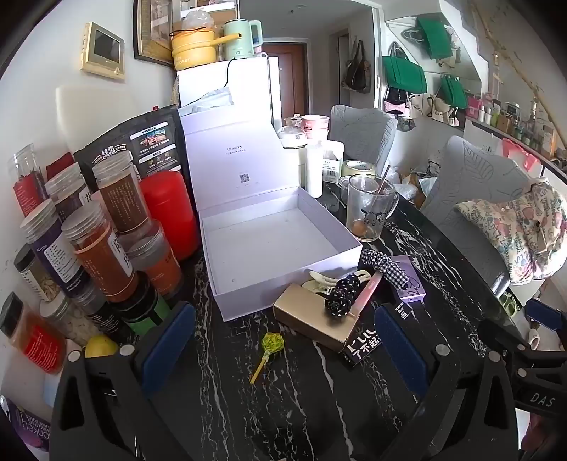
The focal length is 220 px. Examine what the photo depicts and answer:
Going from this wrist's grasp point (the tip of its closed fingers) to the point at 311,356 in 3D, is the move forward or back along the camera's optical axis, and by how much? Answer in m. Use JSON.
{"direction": "forward", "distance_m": 0.110}

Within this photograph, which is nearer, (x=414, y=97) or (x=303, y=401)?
(x=303, y=401)

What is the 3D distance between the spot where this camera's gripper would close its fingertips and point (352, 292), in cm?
15.7

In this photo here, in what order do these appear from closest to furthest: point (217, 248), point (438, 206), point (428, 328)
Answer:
point (428, 328)
point (217, 248)
point (438, 206)

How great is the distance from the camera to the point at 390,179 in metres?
1.934

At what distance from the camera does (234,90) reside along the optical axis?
862mm

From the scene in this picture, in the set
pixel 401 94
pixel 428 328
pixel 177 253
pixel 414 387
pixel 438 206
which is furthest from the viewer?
pixel 401 94

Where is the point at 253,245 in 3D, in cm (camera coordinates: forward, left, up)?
(40.4, 5.4, -1.0)

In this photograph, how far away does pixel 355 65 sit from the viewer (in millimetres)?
1635

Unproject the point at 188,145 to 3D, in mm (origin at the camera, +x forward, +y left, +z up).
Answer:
(448, 224, 224)

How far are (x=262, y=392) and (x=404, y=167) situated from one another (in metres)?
2.520

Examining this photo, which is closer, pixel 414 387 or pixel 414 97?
pixel 414 387

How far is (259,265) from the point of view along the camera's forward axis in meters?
0.363

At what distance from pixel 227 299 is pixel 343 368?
0.169 metres

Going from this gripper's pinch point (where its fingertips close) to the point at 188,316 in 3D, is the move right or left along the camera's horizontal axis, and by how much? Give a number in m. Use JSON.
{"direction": "left", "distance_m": 0.047}

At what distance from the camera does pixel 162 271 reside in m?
0.287

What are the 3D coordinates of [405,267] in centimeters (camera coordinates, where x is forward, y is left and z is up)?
(32.0, -20.5, -4.6)

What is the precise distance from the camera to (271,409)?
19.0 centimetres

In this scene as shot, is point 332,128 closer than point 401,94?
Yes

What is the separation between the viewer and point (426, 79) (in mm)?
1433

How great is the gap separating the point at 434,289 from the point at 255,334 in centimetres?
29.8

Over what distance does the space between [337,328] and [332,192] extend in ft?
1.342

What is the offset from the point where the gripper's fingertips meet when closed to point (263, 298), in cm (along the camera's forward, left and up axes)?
(15.6, 2.5, -4.3)

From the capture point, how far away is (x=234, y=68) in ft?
2.589

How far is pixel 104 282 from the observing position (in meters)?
0.187

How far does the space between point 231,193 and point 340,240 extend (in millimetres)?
234

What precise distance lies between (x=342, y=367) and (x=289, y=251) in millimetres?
218
